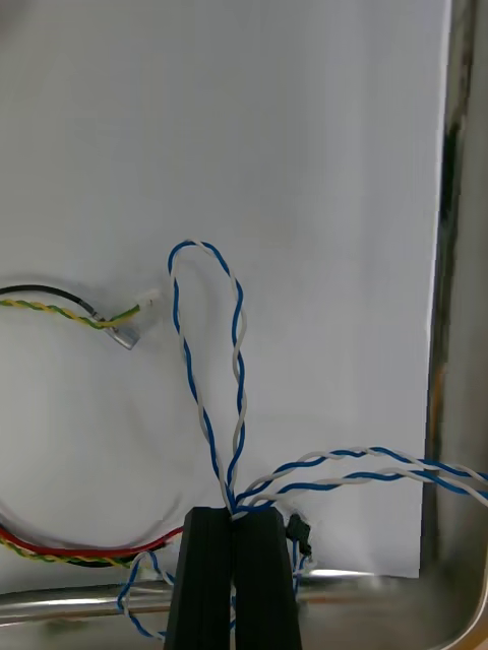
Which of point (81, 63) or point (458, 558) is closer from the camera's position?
point (81, 63)

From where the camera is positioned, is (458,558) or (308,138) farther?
(458,558)

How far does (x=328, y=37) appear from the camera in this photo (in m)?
0.113

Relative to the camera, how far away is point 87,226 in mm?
126

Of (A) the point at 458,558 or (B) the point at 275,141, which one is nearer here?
(B) the point at 275,141

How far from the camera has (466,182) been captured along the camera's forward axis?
0.397ft

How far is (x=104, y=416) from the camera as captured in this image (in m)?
0.145

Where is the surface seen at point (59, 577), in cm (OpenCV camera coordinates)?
(-7.3, 10.5, 16.4)

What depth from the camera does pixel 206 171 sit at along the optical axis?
0.402ft

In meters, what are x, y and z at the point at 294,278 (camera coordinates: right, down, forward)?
(0.019, -0.015, 0.133)

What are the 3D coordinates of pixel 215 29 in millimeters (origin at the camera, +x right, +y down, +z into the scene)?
(-6, -83, 112)

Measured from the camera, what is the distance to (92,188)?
12.3 cm

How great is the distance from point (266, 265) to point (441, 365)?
0.232ft

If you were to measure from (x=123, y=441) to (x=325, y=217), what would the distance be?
0.106 meters

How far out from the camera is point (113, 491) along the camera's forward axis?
0.154 metres

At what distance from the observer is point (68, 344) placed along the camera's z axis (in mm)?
137

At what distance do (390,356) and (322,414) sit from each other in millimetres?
32

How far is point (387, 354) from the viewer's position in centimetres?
14.1

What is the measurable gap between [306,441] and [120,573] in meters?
0.096

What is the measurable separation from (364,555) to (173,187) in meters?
0.160
